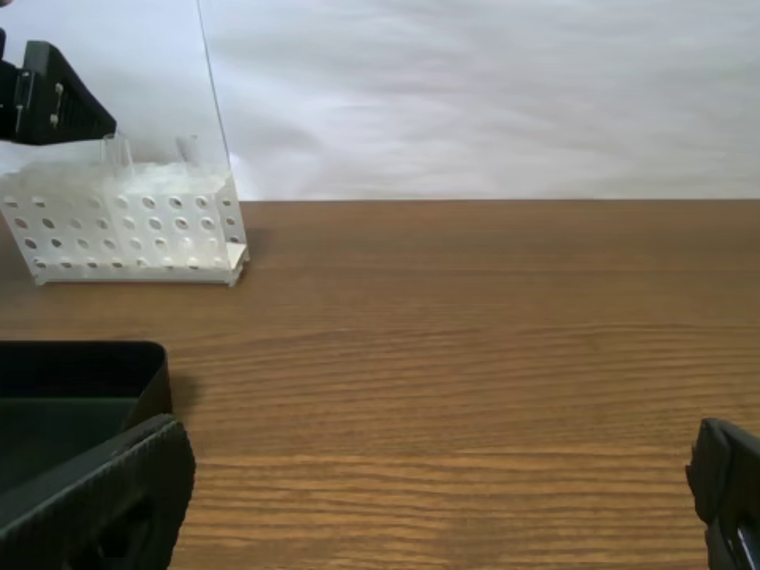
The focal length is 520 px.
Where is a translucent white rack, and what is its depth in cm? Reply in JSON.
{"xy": [144, 224], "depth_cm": 42.3}
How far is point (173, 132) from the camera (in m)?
0.571
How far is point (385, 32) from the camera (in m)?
0.532
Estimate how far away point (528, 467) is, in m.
0.304
